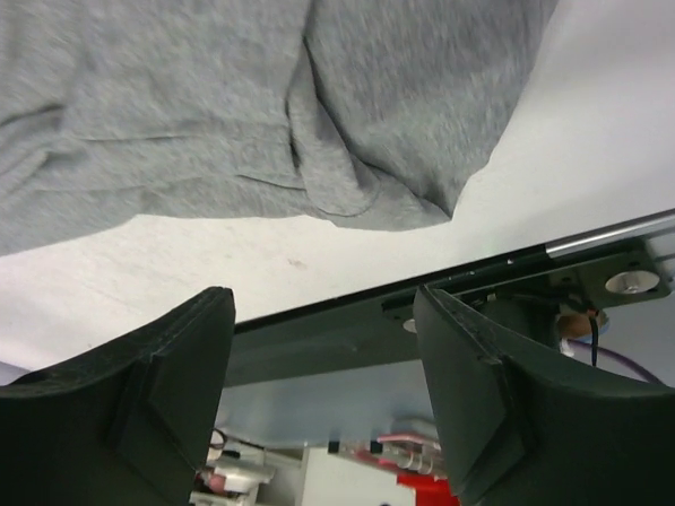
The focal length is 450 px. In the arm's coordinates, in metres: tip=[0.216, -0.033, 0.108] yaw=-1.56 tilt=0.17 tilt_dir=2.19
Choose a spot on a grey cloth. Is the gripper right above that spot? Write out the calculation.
Grey cloth: at (343, 94)
Spot straight below the gripper: (341, 139)
Gap right in the picture ≈ -0.001 m
Gap up in the picture ≈ 0.018 m
Picture right, in the arm's axes = (cos(yaw), sin(yaw)) = (cos(-1.56), sin(-1.56)) = (0.011, -1.000)
Picture up, in the arm's axes = (-sin(yaw), cos(yaw)) = (1.000, 0.011)
Move = gap right × picture right + gap up × picture up = -0.001 × (0.011, -1.000) + 0.018 × (1.000, 0.011) = (0.018, 0.001) m
New position = tip + move = (0.216, -0.033) + (0.018, 0.001) = (0.234, -0.032) m
Length of the move = √(0.018² + 0.001²) = 0.018 m
Lined up (within 0.02 m)? 0.018 < 0.02, so yes
